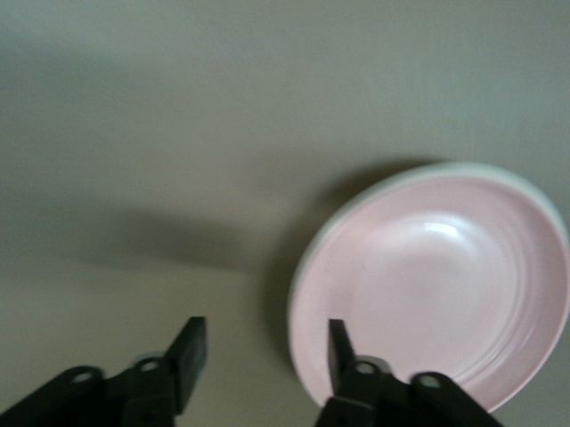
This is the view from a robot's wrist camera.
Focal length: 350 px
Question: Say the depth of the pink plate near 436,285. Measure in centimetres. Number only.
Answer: 23.7

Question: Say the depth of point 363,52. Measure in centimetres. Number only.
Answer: 19.7

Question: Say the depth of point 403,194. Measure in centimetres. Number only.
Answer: 20.3

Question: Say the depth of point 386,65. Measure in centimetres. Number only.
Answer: 20.0

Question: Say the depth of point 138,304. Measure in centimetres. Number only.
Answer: 23.5

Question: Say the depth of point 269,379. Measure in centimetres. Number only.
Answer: 26.8

